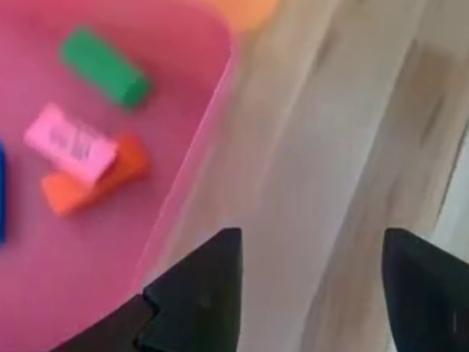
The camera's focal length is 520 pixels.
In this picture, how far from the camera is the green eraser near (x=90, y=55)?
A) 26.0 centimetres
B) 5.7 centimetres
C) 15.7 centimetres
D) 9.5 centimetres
A)
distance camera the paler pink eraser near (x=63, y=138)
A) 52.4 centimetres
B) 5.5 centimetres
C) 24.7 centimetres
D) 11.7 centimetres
C)
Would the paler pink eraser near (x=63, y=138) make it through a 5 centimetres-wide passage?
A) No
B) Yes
B)
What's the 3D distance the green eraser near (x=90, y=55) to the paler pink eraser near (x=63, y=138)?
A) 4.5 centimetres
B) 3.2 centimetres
A)
